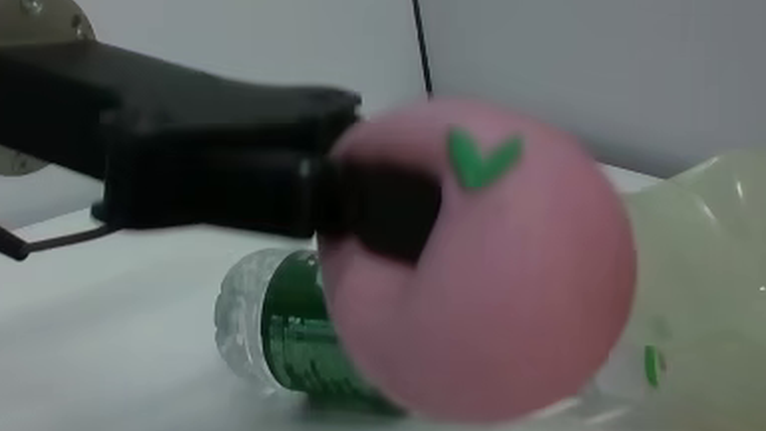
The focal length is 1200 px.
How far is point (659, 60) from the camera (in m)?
0.674
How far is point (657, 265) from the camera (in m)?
0.475
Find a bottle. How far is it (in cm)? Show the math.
Pixel: (275, 332)
Endpoints: (244, 259), (326, 410)
Apparent size = sqrt((326 - 244)^2 + (410 - 259)^2) = 172 px
Real size: about 7.3 cm
Depth = focal length * real size / apparent size = 1200 * 7.3 / 172 = 50.9 cm
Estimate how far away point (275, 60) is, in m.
0.880
